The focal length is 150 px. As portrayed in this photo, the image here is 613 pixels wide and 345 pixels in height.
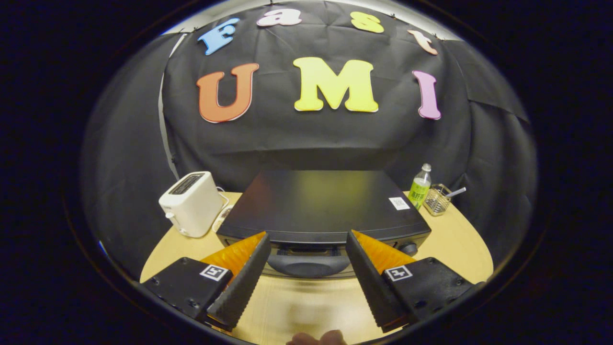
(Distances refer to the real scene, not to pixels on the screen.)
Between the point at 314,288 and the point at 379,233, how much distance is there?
0.220m

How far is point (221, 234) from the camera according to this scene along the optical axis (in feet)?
0.558

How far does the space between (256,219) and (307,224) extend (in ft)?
0.241

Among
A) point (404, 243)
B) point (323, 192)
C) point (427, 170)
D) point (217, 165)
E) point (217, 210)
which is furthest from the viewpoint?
point (217, 165)

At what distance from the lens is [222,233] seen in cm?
17.2

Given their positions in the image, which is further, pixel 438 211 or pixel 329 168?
pixel 329 168

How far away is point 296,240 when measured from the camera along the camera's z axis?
168 mm

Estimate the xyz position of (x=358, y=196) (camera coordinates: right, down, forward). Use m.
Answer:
(0.083, 0.043, 0.260)

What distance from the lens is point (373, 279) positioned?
66 millimetres

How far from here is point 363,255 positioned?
96mm

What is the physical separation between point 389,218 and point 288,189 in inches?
7.35

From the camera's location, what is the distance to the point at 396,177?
67.6 centimetres

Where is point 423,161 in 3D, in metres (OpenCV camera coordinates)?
(0.592, -0.081, 0.649)

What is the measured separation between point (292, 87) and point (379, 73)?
1.332 feet

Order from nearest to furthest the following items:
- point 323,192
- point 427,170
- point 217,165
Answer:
point 323,192
point 427,170
point 217,165

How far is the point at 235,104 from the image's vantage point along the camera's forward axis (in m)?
0.532

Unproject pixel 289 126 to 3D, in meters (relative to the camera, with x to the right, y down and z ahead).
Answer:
(-0.082, -0.217, 0.579)

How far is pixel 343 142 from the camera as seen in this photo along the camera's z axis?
605 mm

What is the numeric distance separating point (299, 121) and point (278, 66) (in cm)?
30.7

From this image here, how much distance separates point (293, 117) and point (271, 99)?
0.421 feet

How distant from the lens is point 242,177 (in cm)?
65.4

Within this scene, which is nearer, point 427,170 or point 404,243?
point 404,243

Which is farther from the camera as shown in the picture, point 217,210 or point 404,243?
point 217,210
